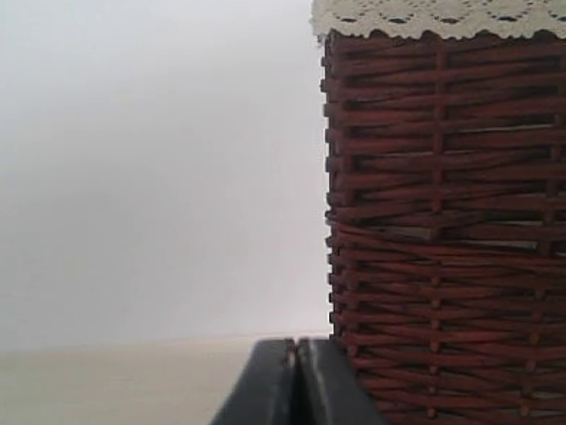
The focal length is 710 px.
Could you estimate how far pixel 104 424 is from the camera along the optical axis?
0.572 m

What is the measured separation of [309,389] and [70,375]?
601mm

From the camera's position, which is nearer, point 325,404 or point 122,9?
point 325,404

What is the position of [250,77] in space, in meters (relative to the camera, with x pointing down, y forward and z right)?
(-0.119, 0.626, -0.029)

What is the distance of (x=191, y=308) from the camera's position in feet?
2.286

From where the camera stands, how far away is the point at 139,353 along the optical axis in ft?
2.261

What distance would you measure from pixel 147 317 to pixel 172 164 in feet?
0.516

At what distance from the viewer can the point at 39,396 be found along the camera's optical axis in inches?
24.27

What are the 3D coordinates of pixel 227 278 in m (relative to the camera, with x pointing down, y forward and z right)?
(0.064, 0.689, -0.054)

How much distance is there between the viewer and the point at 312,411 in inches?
3.61

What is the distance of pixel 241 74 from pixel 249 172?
9.0 centimetres

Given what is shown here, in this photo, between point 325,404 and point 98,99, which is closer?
point 325,404

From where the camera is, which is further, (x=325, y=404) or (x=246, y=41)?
(x=246, y=41)

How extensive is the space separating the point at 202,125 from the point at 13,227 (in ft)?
0.651

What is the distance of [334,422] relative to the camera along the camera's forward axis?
0.088 meters

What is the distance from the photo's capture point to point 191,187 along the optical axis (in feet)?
2.151

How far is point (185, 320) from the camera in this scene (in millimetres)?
700

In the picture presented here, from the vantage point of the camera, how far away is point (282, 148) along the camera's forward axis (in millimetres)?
650

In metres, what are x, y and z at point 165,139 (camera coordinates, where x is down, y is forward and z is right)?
(-0.066, 0.639, -0.106)

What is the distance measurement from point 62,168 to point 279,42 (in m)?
0.224
